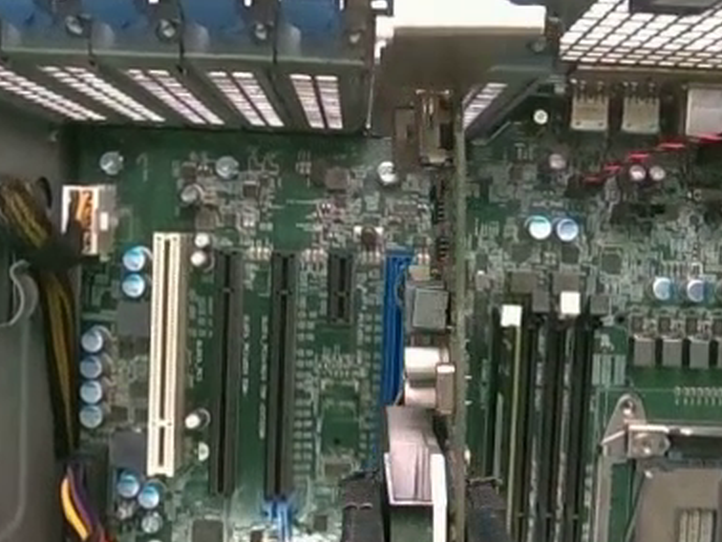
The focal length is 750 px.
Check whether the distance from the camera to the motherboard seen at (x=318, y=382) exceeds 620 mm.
no
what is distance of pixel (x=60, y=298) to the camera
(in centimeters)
25.6 cm
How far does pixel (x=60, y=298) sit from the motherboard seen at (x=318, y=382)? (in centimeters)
9.4 cm
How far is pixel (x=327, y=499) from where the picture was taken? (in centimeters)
27.9 cm
